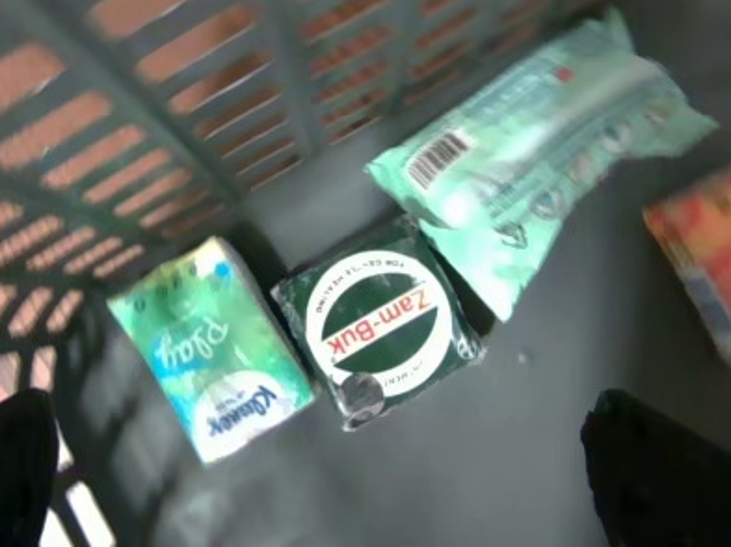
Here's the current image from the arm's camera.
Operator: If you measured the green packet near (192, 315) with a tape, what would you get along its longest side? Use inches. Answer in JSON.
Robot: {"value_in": 2.9}
